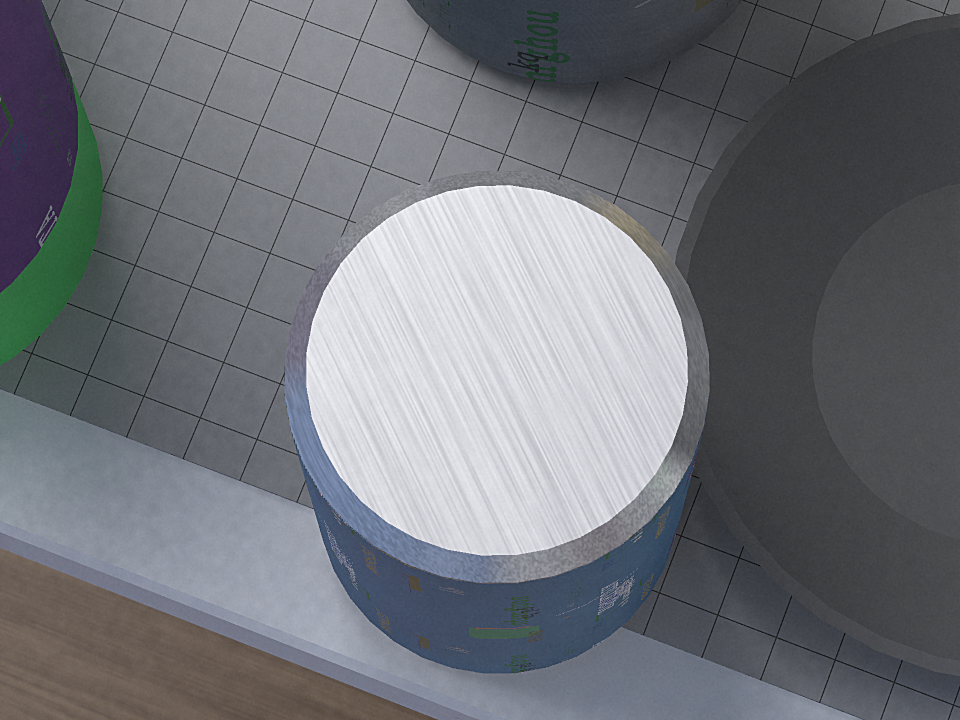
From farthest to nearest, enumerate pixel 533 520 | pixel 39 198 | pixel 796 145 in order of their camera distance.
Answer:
1. pixel 796 145
2. pixel 39 198
3. pixel 533 520

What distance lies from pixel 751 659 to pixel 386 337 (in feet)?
0.447

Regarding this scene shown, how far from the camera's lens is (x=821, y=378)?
0.655 meters

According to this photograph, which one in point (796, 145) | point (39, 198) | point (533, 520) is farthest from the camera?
point (796, 145)

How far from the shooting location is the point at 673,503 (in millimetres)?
560

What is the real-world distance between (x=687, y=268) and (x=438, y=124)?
0.222ft

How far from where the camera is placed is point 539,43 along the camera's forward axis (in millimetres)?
648

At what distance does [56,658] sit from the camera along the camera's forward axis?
1490 millimetres

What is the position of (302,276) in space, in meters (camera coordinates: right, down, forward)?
(-0.037, -0.018, 0.666)

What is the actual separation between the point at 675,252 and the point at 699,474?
0.057m

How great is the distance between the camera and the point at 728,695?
0.644m

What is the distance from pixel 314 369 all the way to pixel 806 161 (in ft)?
0.495

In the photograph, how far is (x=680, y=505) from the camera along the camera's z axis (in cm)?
58.3

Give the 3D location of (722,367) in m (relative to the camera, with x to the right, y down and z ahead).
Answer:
(0.049, 0.002, 0.643)

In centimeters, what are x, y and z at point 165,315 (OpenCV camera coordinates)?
(-6.6, -0.9, 66.4)

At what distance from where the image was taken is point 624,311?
1.803 ft

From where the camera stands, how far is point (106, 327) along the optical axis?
66.4 centimetres

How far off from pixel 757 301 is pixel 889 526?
53 millimetres

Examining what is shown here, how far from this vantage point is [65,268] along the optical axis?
65.1cm

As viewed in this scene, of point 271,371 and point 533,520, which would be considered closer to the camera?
point 533,520

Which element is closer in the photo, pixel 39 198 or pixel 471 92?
pixel 39 198

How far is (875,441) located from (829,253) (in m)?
0.041
